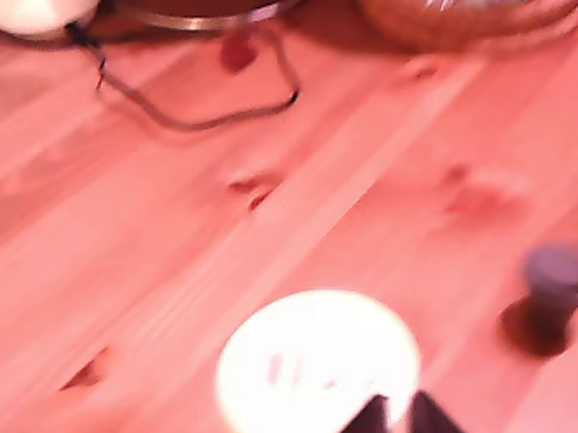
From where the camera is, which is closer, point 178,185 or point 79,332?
point 79,332

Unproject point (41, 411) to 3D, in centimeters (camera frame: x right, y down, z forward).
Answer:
(-11.5, 9.2, 38.4)

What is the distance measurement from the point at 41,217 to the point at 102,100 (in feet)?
0.377

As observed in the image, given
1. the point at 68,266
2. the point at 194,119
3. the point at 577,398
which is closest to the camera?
the point at 577,398

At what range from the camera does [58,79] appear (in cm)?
58.2

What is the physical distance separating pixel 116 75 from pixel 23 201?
0.436ft

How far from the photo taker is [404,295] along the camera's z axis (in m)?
0.419

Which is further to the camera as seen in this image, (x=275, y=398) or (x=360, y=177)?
(x=360, y=177)

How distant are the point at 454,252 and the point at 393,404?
17.7 cm

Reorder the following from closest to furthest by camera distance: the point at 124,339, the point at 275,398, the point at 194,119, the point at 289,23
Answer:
1. the point at 275,398
2. the point at 124,339
3. the point at 194,119
4. the point at 289,23

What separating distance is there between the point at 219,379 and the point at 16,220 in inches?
9.32

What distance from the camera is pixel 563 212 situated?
1.494 ft

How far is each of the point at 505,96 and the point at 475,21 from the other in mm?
64

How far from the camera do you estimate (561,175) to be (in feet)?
1.567

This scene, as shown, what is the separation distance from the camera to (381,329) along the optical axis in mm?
301

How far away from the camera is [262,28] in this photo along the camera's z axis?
61.8cm

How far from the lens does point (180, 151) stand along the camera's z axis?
1.697 ft

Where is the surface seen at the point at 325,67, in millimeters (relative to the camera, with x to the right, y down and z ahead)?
(27, -108, 577)

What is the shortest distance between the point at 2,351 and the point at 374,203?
0.216 m

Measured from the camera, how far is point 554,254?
0.376m

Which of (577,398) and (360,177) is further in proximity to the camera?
(360,177)

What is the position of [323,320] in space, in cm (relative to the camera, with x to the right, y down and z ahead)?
(1.4, 4.1, 30.7)

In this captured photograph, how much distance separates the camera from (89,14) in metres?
0.630
